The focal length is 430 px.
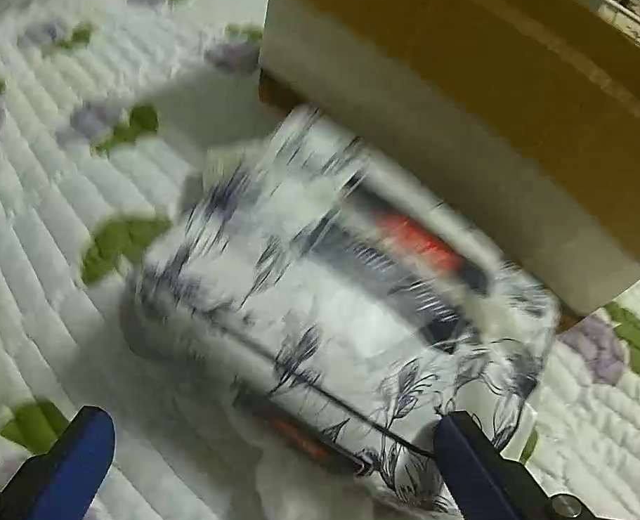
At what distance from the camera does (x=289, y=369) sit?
101 millimetres

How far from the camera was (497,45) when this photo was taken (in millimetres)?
128

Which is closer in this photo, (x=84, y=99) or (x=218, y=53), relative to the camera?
(x=84, y=99)

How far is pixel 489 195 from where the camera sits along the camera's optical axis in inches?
6.52

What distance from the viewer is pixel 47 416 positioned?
0.123 meters

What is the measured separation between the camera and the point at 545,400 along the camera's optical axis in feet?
0.504

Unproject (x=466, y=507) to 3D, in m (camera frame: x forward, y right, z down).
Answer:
(0.087, 0.036, 0.058)

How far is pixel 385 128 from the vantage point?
180 millimetres

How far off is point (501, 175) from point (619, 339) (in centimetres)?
11.3

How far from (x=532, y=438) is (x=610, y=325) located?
0.091m

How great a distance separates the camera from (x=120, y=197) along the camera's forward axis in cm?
17.7

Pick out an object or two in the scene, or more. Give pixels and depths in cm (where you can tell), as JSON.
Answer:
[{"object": "plastic-wrapped tissue pack", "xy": [345, 313]}, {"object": "cardboard box", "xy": [485, 88], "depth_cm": 14.1}]

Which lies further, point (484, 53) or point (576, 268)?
point (576, 268)

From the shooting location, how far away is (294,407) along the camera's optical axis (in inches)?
3.92

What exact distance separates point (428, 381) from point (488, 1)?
0.124 m

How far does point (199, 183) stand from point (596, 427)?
0.205m

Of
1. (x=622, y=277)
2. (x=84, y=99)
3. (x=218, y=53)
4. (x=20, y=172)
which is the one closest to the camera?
(x=622, y=277)

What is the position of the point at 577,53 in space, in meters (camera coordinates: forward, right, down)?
(0.242, 0.185, -0.147)
